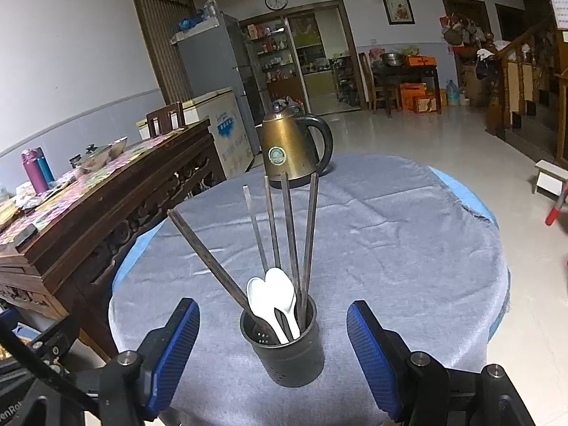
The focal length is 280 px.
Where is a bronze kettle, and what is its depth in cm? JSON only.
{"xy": [287, 142], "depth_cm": 69.9}
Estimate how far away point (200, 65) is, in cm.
268.6
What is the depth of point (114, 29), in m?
1.653
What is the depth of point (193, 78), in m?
2.778
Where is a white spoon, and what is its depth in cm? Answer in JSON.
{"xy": [259, 295], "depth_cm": 28.3}
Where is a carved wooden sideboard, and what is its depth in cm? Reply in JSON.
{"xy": [60, 273], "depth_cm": 45.7}
